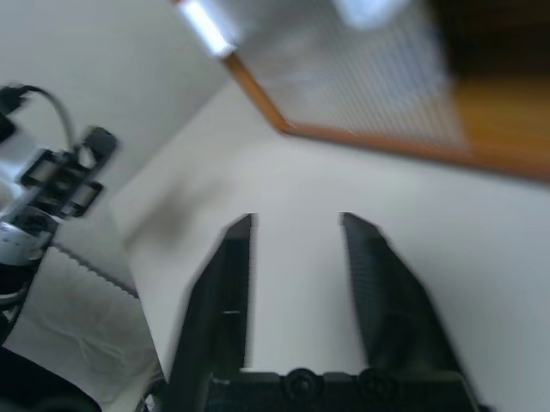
<question>How much distance separates the camera from the point at (26, 266)? I need it in millimetres. Answer in a sentence.</question>
<answer>Relative to the camera, the point at (26, 266) sits at a depth of 348 millimetres.</answer>
<question>How big is the depth gap between the point at (17, 184) and the point at (188, 390)? I need it in millimetres. Answer in a sentence.</question>
<answer>Along the optical axis, the point at (17, 184) is offset behind the point at (188, 390) by 242 millimetres.</answer>
<question>How far do you reckon the point at (376, 249) is from the point at (26, 266)? I need it in millimetres. Answer in a sentence.</question>
<answer>A straight line from the point at (376, 249) to the point at (26, 266) would be 389 millimetres long.</answer>
<question>dist the point at (188, 390) to the point at (17, 184)? I need it in millimetres. Answer in a sentence.</question>
<answer>The distance separating the point at (188, 390) and the point at (17, 184) is roughly 328 millimetres.</answer>
<question>Which one's nearer, the point at (44, 243) or the point at (301, 374)? Answer in a sentence.</question>
<answer>Of the point at (44, 243) and the point at (301, 374), the shallower in depth is the point at (301, 374).</answer>
<question>How far do you reckon the point at (452, 354) is from the point at (301, 374)? I need it in millimetres. Answer in a sentence.</question>
<answer>From the point at (452, 354) to the point at (301, 374) it is 31 millimetres.</answer>
